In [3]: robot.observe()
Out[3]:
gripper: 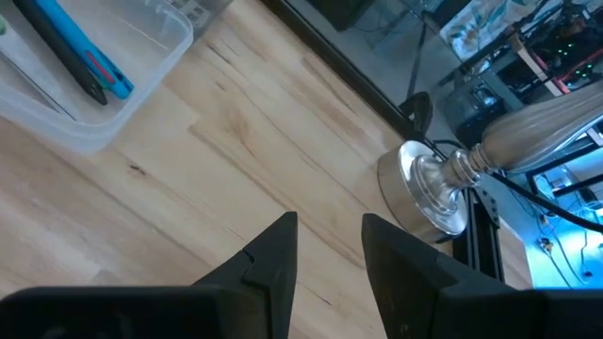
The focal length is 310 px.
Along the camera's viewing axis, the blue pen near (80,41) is 7.9 in out.
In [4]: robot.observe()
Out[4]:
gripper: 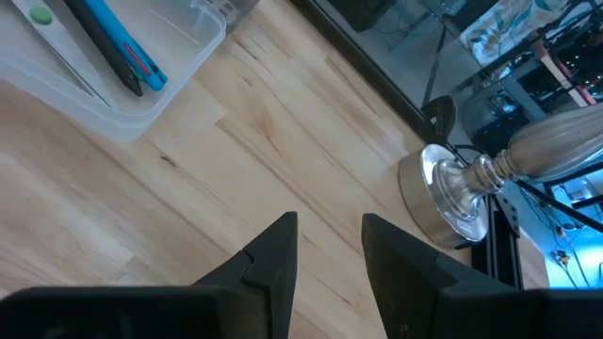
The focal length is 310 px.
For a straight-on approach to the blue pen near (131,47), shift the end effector 5.0 in to the left and 2.5 in up.
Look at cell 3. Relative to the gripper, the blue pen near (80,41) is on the left.
